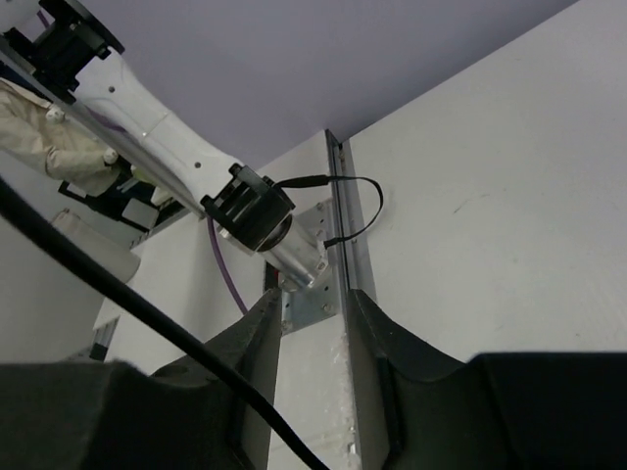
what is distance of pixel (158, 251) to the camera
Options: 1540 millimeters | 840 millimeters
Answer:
840 millimeters
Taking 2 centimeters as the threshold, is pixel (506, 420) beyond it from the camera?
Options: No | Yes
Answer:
Yes
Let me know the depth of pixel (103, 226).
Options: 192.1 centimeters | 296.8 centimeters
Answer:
192.1 centimeters
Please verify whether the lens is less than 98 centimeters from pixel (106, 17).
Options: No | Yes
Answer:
Yes
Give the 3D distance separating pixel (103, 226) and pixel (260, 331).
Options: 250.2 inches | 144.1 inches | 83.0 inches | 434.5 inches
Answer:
83.0 inches
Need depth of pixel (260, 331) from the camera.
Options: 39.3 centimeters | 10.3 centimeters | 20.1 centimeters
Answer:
10.3 centimeters
